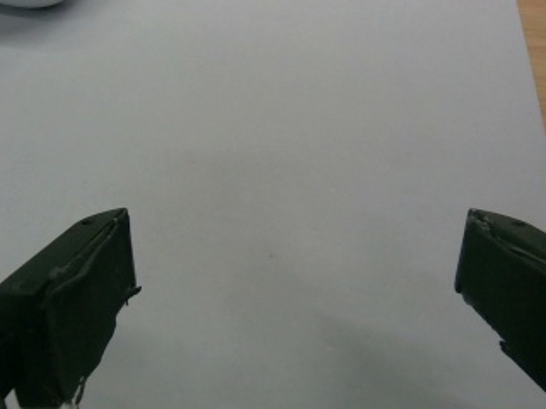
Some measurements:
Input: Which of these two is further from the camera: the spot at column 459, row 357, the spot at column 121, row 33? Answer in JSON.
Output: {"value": "spot at column 121, row 33"}
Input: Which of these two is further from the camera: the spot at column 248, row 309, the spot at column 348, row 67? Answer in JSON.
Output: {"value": "spot at column 348, row 67"}
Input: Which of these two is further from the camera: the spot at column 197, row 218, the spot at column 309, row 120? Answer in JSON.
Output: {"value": "spot at column 309, row 120"}
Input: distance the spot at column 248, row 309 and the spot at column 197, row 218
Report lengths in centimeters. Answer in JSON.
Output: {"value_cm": 4.6}
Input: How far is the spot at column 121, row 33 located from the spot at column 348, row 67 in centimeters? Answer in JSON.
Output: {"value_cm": 14.7}
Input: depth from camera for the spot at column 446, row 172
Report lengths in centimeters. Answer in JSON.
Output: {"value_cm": 18.3}
